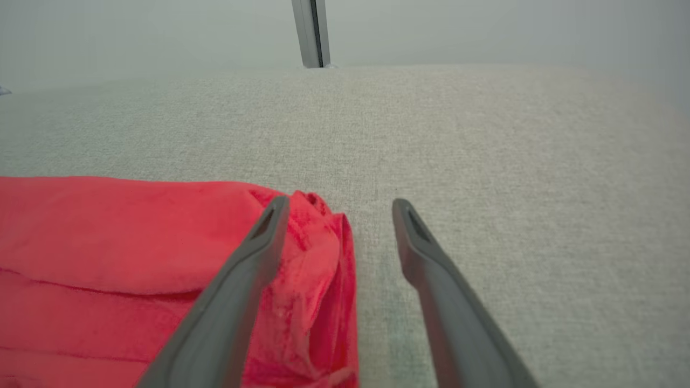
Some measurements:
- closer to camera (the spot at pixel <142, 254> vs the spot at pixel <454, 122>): The spot at pixel <142, 254>.
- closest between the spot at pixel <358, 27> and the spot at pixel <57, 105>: The spot at pixel <57, 105>.
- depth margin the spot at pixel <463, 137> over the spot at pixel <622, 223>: 5.6 centimetres.
